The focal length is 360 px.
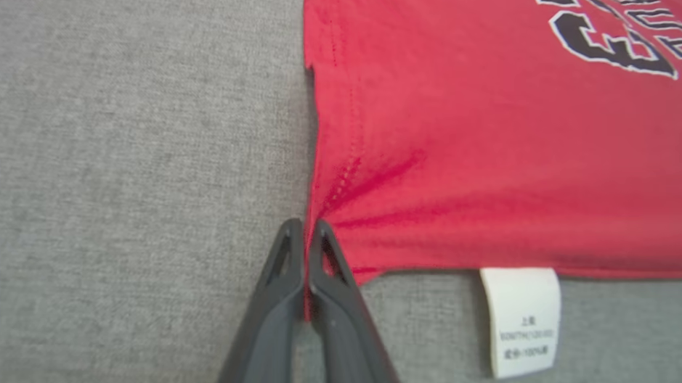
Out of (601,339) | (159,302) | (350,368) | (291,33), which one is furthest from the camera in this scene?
(291,33)

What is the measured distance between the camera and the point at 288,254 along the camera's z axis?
89 mm

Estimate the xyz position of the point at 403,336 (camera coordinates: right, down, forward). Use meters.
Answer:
(0.017, 0.040, 0.101)

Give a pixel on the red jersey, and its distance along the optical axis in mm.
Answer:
[502, 130], 142 mm

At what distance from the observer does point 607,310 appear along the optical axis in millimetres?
120

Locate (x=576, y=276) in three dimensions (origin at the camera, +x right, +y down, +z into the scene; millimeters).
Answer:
(78, 28, 125)

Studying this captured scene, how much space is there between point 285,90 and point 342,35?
0.135ft

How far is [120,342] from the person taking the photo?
0.273ft

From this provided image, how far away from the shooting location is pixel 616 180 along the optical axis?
5.56 inches

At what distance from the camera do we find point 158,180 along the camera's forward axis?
0.103 m

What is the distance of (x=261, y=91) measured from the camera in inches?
5.00

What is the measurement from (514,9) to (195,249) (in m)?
0.201

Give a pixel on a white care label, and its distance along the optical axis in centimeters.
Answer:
(522, 321), 10.6 centimeters

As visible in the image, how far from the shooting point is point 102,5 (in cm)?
13.3

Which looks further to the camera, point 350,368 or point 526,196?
point 526,196

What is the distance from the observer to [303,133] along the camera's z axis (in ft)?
0.399

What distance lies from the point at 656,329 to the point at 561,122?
80 millimetres

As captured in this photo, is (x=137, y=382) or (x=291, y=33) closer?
(x=137, y=382)

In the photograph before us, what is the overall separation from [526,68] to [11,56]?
20.7 centimetres
